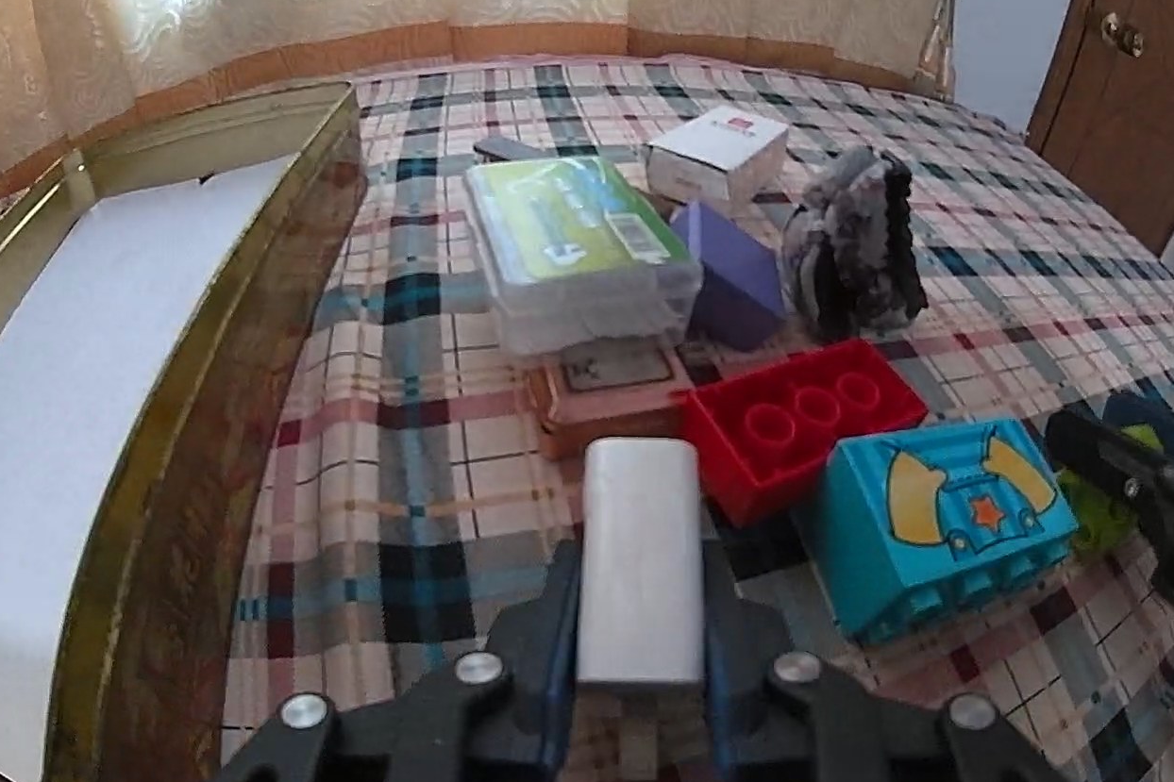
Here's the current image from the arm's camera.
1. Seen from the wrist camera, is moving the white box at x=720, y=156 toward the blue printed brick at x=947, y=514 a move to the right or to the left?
Right.
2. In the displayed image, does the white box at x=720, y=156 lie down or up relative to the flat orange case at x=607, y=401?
Up.
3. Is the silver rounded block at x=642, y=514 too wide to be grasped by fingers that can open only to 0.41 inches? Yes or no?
Yes.
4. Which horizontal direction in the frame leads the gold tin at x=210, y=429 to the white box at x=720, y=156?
Right.
